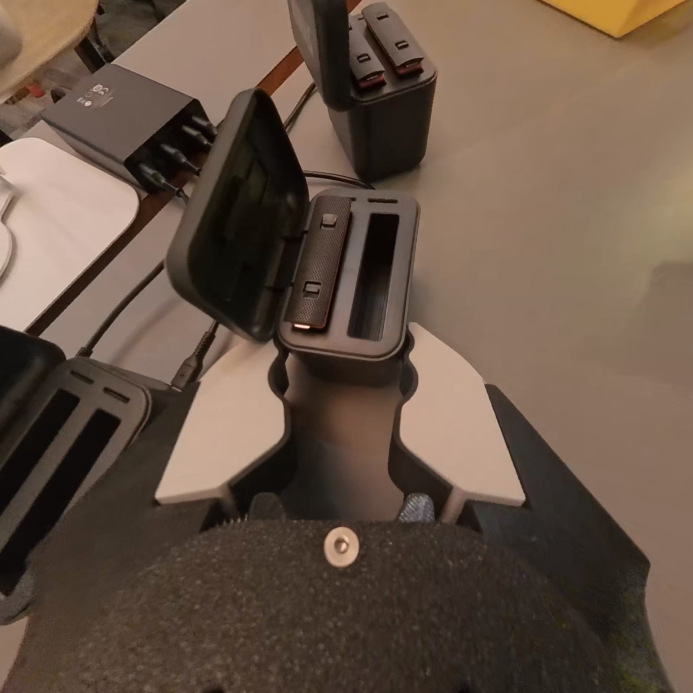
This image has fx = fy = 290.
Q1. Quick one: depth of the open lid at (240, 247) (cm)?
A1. Around 9.9 centimetres.

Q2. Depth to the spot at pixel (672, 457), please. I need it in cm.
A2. About 12.2 centimetres.

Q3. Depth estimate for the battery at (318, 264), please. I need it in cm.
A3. It's roughly 10.8 centimetres from the lens.

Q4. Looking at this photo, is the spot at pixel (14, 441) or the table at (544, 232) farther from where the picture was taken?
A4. The farther one is the table at (544, 232).

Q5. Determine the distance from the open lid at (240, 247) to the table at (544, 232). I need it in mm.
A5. The distance is about 165 millimetres.

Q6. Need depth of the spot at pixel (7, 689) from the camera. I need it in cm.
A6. I'd say 3.8 centimetres.

